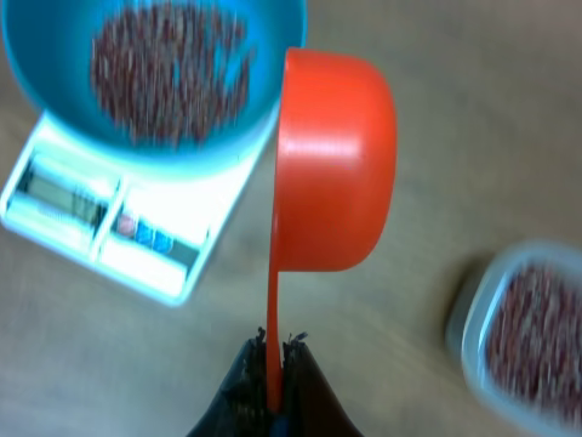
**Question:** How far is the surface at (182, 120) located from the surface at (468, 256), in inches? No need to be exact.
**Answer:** About 10 inches.

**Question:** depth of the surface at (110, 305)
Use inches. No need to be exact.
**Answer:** About 12 inches.

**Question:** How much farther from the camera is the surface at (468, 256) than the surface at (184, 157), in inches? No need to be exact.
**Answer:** About 4 inches.

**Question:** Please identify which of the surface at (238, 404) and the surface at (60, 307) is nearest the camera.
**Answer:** The surface at (238, 404).

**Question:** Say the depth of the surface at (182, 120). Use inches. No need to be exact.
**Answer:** About 11 inches.

